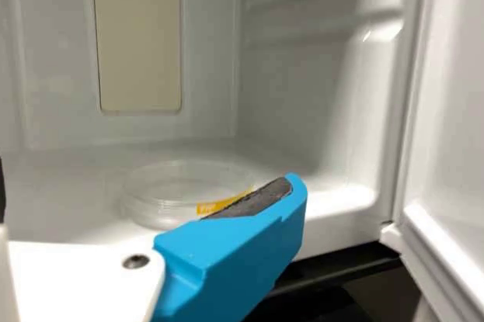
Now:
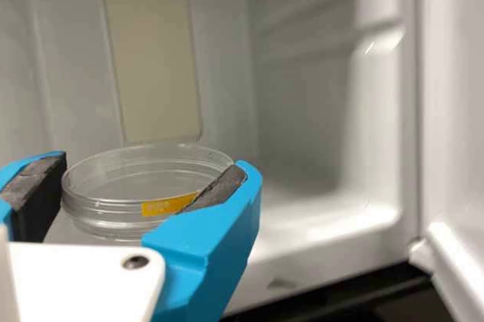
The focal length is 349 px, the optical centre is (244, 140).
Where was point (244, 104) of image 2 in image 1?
[227, 81]
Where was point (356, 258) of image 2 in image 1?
[334, 236]
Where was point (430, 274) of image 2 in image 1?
[398, 256]
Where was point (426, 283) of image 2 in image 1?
[394, 264]
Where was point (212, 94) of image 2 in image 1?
[196, 66]
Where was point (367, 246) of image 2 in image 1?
[344, 226]
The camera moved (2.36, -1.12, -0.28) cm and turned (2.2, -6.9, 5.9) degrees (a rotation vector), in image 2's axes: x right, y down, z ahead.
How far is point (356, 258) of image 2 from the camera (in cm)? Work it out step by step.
Same point in image 1: (334, 236)
Lens distortion: small
Without the rotation = (334, 236) rotated by (-2.2, 6.9, -5.9) degrees = (393, 242)
Disparity in x = 393 − 356 = 37 px
Pixels from centre = 393 − 244 = 149 px
Depth = (focal length × move right − pixels from centre × move ahead) ÷ disparity = (349 × 2.36 − 149 × (-0.28)) ÷ 37 = (823.64 − (-41.72)) ÷ 37 = 865.36 ÷ 37 = 23.4 cm
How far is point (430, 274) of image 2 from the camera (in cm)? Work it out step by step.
Same point in image 1: (398, 256)
Lens distortion: small
Without the rotation = (398, 256) rotated by (-2.2, 6.9, -5.9) degrees = (467, 259)
Disparity in x = 467 − 430 = 37 px
Pixels from centre = 467 − 244 = 223 px
Depth = (focal length × move right − pixels from centre × move ahead) ÷ disparity = (349 × 2.36 − 223 × (-0.28)) ÷ 37 = (823.64 − (-62.44)) ÷ 37 = 886.08 ÷ 37 = 23.9 cm
